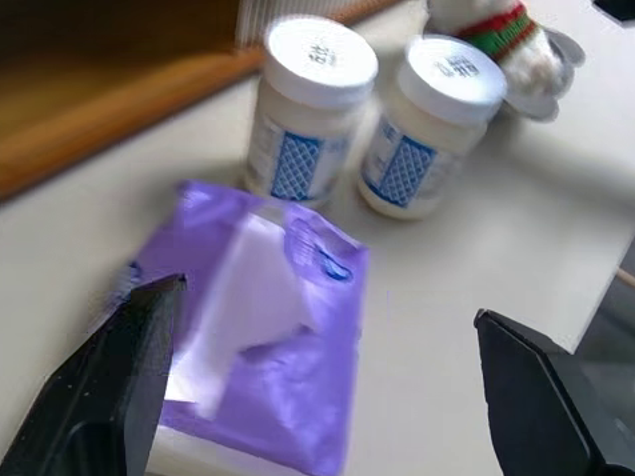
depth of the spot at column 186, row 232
Its depth is about 20.7 cm.
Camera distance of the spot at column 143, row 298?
Roughly 9.3 cm from the viewpoint.
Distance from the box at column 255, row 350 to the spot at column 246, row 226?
About 5.3 cm.
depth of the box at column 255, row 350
About 17.3 cm.
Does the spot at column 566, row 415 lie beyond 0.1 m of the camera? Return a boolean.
false
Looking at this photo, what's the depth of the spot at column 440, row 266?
I'd say 29.7 cm.
